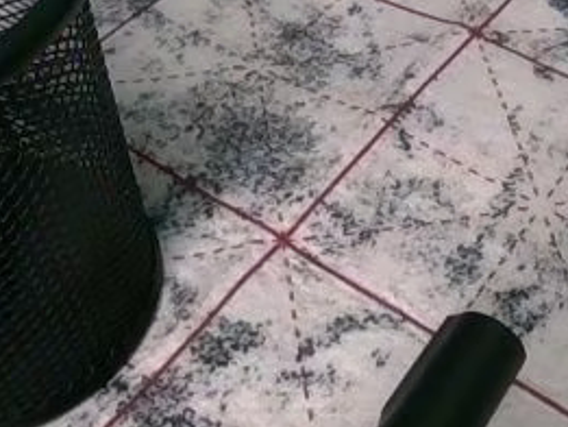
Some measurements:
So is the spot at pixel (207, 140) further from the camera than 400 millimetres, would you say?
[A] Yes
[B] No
B
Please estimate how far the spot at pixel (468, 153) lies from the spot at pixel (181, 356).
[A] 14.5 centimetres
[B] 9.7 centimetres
B
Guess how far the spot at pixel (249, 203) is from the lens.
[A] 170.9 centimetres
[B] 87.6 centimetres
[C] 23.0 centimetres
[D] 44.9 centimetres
C
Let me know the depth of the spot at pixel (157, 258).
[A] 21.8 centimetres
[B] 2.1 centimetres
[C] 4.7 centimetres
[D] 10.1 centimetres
A
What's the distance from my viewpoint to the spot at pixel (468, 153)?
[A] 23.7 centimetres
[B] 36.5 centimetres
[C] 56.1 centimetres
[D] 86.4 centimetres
A
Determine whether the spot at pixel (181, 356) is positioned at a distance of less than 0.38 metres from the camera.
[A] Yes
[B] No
A
